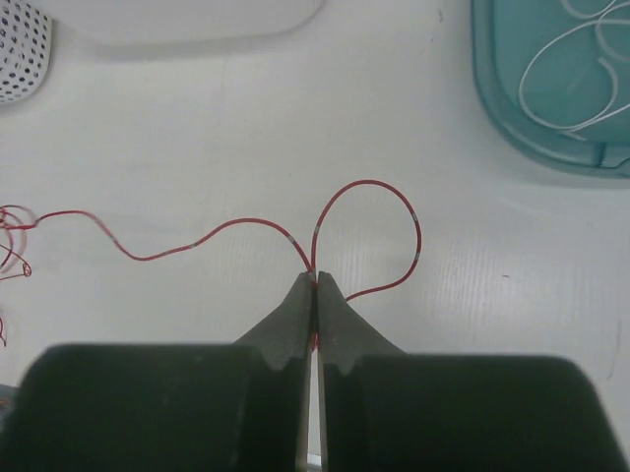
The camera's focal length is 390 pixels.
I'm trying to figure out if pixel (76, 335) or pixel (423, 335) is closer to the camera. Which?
pixel (423, 335)
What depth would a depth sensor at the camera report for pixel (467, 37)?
~344 millimeters
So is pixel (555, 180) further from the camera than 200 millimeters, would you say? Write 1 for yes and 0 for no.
1
